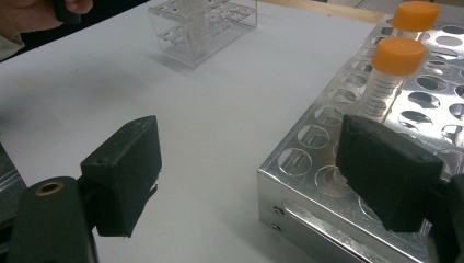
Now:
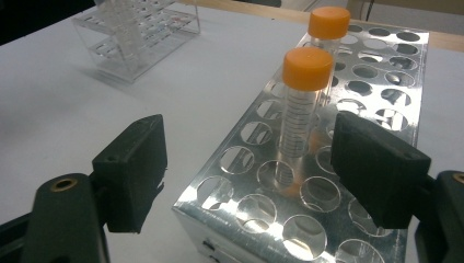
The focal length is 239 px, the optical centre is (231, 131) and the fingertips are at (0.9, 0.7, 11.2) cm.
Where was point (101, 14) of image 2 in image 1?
[171, 4]
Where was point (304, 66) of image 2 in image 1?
[397, 52]
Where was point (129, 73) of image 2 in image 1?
[192, 60]
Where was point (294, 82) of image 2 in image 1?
[384, 67]
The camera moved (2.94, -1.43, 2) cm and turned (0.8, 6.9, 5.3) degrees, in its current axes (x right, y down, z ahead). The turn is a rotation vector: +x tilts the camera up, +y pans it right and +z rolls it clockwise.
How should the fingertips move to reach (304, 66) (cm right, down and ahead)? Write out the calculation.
Match in image 1: (397, 52)
Lens distortion: small
Corrected for the turn = (397, 52) rotated by (-0.8, -6.9, -5.3) degrees = (350, 48)
Shift in x = 350 - 304 = 46 px
Pixels from centre = 350 - 231 = 119 px
Depth = (focal length * move right - pixels from centre * move ahead) / shift = (239 * 2.94 - 119 * 2) / 46 = (702.66 - 238) / 46 = 464.66 / 46 = 10.1 cm
Right of the camera = (x - centre x) * depth / focal length = (304 - 231) * 10.1 / 239 = 3.1 cm
Down from the camera = (y - centre y) * depth / focal length = (66 - 131) * 10.1 / 239 = -2.7 cm
Offset = (right, down, depth) - fingertips = (3.1, -2.7, 10.1) - (0.9, 0.7, 11.2) = (2.2, -3.4, -1.1) cm
Would the fingertips close on that exact spot? no
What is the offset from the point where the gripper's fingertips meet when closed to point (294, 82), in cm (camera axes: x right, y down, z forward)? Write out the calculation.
Match in image 1: (384, 67)
Lens distortion: small
Corrected for the turn = (384, 67) rotated by (-0.8, -6.9, -5.3) degrees = (340, 63)
Shift in x = 340 - 294 = 46 px
Pixels from centre = 340 - 231 = 109 px
Depth = (focal length * move right - pixels from centre * move ahead) / shift = (239 * 2.94 - 109 * 2) / 46 = (702.66 - 218) / 46 = 484.66 / 46 = 10.5 cm
Right of the camera = (x - centre x) * depth / focal length = (294 - 231) * 10.5 / 239 = 2.8 cm
Down from the camera = (y - centre y) * depth / focal length = (82 - 131) * 10.5 / 239 = -2.2 cm
Offset = (right, down, depth) - fingertips = (2.8, -2.2, 10.5) - (0.9, 0.7, 11.2) = (1.9, -2.9, -0.7) cm
Would the fingertips close on that exact spot? no
